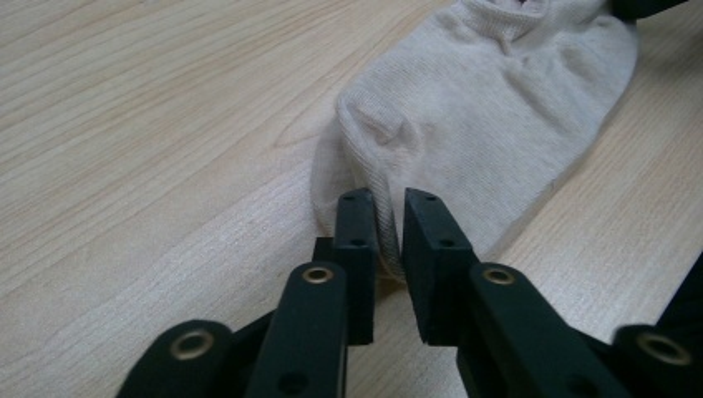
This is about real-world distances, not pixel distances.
Measured point to point, the spot at [72, 259] and the spot at [223, 264] are 0.051 metres apart.
The spot at [393, 370] has a depth from the camera of 0.112 metres.
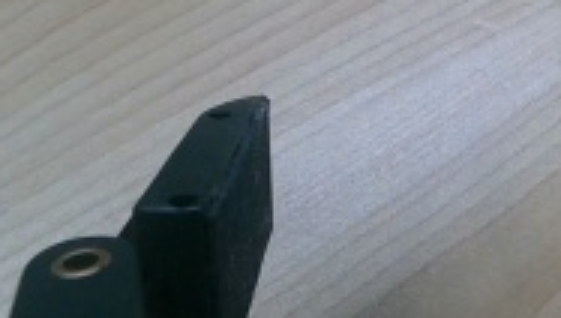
Measured point to point, the spot at [202, 250] and the spot at [274, 13] are 0.111 metres apart.
The spot at [202, 250] has a depth from the camera of 0.075 metres.
